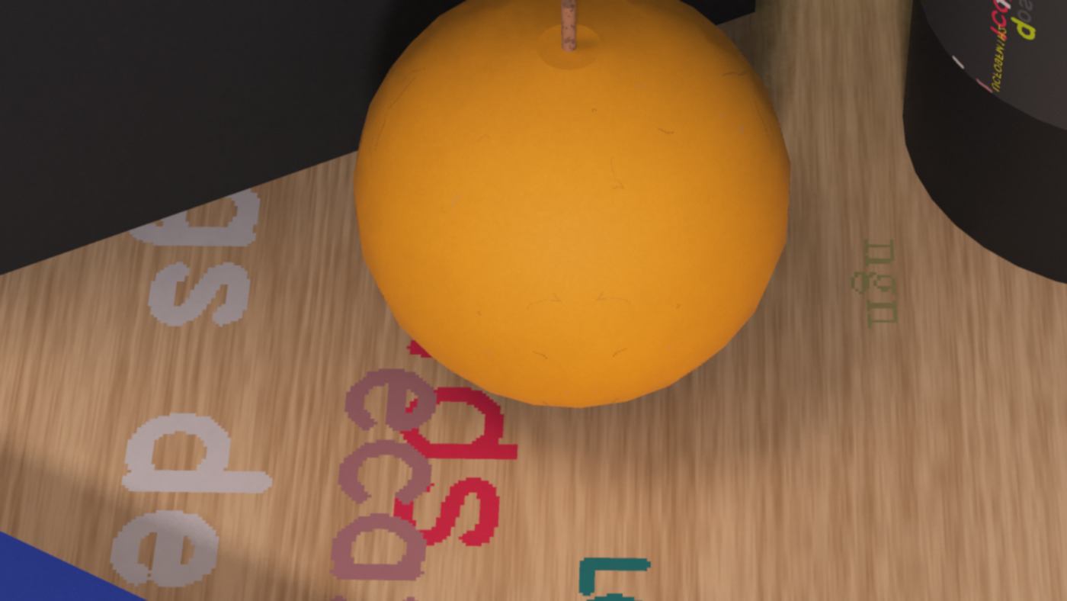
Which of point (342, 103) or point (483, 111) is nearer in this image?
point (483, 111)

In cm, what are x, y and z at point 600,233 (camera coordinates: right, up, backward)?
(1.1, 1.1, -54.4)

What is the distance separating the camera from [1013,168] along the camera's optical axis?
0.60 meters

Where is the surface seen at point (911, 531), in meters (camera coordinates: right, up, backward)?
(0.067, -0.041, -0.575)

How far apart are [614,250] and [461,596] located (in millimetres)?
69

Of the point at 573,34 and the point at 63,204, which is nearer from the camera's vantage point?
the point at 573,34

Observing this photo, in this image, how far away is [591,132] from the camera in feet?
1.79

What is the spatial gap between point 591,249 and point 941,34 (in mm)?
92

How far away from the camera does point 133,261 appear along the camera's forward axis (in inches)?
24.45

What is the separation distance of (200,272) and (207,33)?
0.05 m

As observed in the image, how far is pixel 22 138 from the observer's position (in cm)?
59.7

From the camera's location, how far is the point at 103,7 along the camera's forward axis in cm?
58.3

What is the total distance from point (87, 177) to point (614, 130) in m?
0.12

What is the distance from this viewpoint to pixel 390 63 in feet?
2.05

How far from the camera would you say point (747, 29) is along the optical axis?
0.66 m

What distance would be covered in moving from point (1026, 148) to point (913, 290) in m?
0.04

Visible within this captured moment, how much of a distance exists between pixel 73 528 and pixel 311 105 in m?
0.10

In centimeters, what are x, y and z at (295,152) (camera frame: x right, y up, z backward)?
(-4.6, 2.9, -63.2)

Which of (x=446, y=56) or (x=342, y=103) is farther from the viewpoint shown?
(x=342, y=103)

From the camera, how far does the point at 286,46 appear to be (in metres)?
0.61

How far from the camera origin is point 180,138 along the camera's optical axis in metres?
0.61
